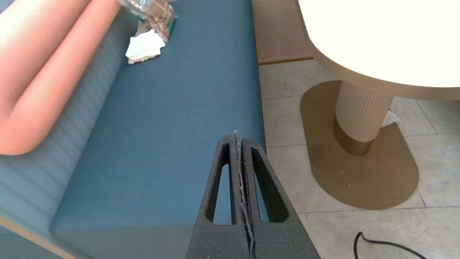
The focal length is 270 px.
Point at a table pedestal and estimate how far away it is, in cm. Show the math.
Location: (364, 166)
Edge pixels: (310, 161), (399, 129)
Size in pixels = √((399 - 310)² + (161 - 129)²) = 95 px
Real size ≈ 39.1 cm
Distance = focal length × real size / size in pixels = 270 × 39.1 / 95 = 111.1 cm
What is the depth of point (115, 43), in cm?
101.5
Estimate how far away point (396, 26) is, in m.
0.397
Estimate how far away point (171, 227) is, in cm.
62.4
